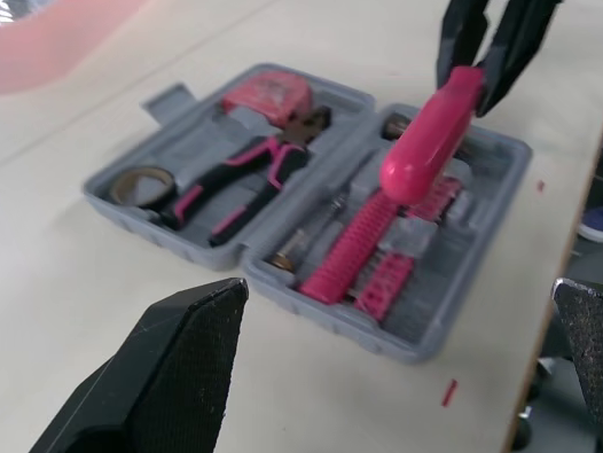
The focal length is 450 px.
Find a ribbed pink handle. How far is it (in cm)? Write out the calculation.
Pixel: (357, 242)
Edges: (338, 238), (366, 260)
Size in pixels = sqrt((366 - 338)**2 + (260 - 238)**2) = 36 px
Actual size ~ 2.1 cm
Depth = focal length * actual size / size in pixels = 450 * 2.1 / 36 = 26.2 cm
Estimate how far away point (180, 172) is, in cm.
30.2
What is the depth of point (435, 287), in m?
0.248
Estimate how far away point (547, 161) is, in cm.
34.2
